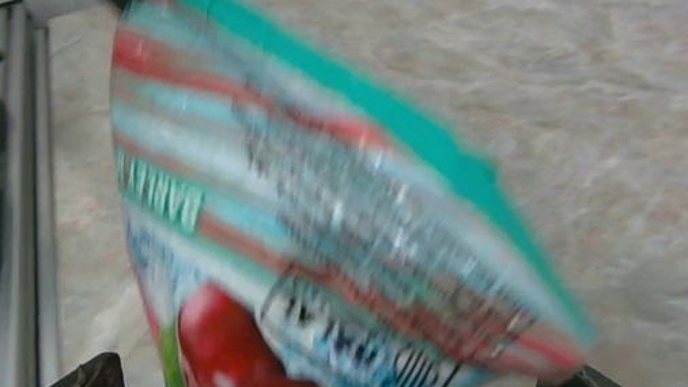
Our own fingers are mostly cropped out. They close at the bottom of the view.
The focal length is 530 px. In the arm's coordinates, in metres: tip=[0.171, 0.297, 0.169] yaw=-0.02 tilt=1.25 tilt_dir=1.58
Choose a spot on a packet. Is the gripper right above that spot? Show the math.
Packet: pixel (340, 273)
Where the gripper would land: (332, 379)
Gap right in the picture: about 0.004 m
Gap up in the picture: about -0.002 m
Picture right, in the arm's axes = (cos(yaw), sin(yaw)) = (cos(-0.02), sin(-0.02)) = (1.000, -0.020)
Picture up, in the arm's axes = (-sin(yaw), cos(yaw)) = (0.020, 1.000)
Move = gap right * picture right + gap up * picture up = 0.004 * (1.000, -0.020) + (-0.002) * (0.020, 1.000) = (0.004, -0.002) m
Goal = tip + move = (0.171, 0.297) + (0.004, -0.002) = (0.175, 0.295) m
Distance to move = sqrt(0.004^2 + (-0.002)^2) = 0.004 m
Lined up (within 0.02 m)? 0.004 < 0.02, so yes
